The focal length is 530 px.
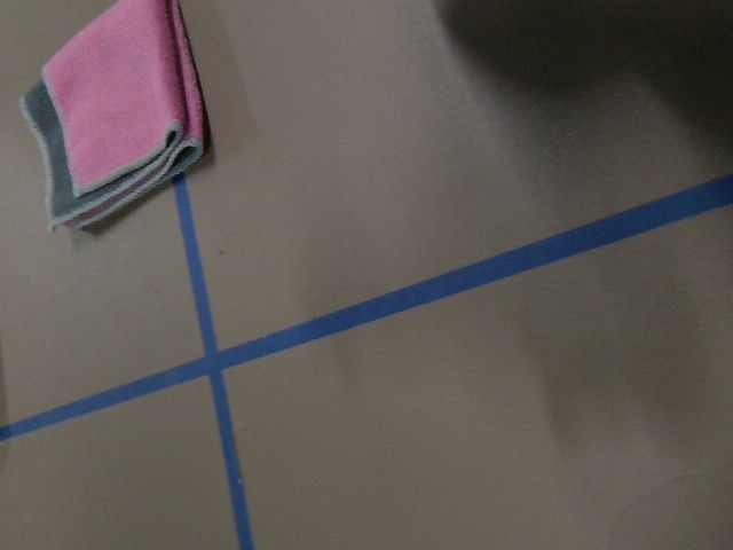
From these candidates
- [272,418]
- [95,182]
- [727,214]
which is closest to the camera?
[727,214]

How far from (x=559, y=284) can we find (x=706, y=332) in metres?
0.052

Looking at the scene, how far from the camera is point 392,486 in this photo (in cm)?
23.8

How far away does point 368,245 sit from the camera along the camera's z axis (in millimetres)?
249

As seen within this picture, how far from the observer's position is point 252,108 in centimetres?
28.5

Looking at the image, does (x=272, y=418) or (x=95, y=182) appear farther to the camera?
(x=95, y=182)

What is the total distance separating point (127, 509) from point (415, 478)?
19.2cm

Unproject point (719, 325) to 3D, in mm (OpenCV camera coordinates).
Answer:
(123, 18, 183)

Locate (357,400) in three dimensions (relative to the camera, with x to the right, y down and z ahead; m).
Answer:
(-0.004, 0.060, 0.248)

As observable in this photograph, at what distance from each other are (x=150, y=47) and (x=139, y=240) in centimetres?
11.2

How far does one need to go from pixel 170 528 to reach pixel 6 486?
16.4 cm

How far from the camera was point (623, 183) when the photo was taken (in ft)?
0.653

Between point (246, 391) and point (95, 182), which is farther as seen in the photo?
point (95, 182)

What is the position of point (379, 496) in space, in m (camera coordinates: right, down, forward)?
(0.006, 0.102, 0.241)

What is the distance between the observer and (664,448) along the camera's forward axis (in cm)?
19.0

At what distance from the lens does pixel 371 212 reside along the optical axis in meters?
0.249

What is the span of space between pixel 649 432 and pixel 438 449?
3.28 inches

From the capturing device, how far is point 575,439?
0.668ft

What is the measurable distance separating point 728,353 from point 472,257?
0.097m

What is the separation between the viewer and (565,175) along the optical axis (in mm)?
209

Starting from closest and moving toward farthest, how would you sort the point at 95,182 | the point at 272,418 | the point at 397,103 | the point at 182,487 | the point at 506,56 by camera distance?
the point at 506,56 → the point at 397,103 → the point at 272,418 → the point at 182,487 → the point at 95,182

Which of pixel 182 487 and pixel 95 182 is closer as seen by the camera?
pixel 182 487

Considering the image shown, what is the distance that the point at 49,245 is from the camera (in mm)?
364
